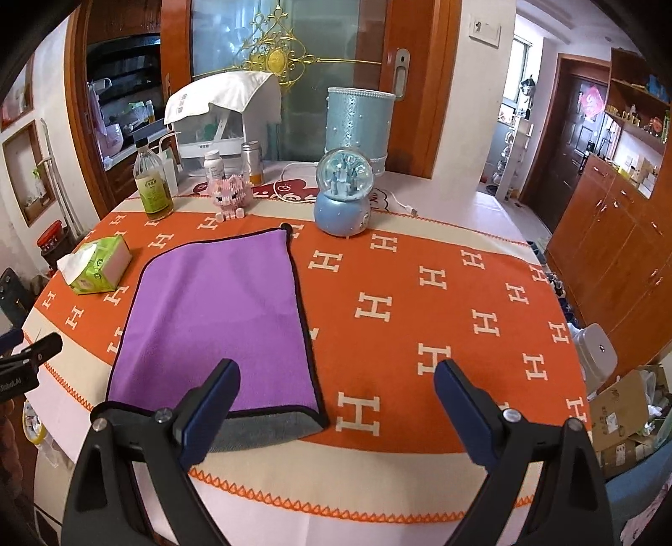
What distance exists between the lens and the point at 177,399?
235 millimetres

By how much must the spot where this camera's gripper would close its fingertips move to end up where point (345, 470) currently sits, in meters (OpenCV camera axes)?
(0.007, 0.143, 0.079)

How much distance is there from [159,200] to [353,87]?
1.965 ft

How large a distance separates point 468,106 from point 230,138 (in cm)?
64.6

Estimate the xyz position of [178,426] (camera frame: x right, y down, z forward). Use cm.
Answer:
(-5.4, 4.7, 6.6)

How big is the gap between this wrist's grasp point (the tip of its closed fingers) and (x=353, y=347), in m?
0.181

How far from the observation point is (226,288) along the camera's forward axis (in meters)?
0.349

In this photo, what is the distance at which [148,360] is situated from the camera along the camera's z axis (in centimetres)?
25.8

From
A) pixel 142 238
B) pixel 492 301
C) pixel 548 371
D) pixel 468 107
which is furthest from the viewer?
pixel 468 107

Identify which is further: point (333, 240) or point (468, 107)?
point (468, 107)

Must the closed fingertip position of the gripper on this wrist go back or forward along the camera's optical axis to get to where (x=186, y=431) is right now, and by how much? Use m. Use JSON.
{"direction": "back", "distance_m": 0.064}

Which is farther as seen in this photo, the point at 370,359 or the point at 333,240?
the point at 333,240

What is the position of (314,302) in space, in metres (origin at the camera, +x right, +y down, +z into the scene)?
(-0.030, 0.019, 0.350)

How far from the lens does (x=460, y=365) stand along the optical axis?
291 mm

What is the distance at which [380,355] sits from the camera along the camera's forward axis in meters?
0.301

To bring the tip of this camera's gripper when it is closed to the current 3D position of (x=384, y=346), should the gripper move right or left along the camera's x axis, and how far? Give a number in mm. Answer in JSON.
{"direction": "right", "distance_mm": 58}

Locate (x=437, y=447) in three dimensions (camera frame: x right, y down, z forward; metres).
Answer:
(0.107, 0.171, 0.222)

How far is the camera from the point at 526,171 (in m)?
2.206

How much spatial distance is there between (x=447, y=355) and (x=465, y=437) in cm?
24.2

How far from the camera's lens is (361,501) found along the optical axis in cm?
18.5

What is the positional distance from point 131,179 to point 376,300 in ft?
5.665

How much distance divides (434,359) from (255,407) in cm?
21.9

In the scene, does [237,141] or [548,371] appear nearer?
[548,371]

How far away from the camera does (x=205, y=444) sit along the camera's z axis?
0.074 meters

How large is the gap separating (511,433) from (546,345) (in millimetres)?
378

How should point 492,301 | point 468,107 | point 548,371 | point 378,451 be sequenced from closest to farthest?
point 378,451, point 548,371, point 492,301, point 468,107

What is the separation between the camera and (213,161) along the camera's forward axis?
52.1 centimetres
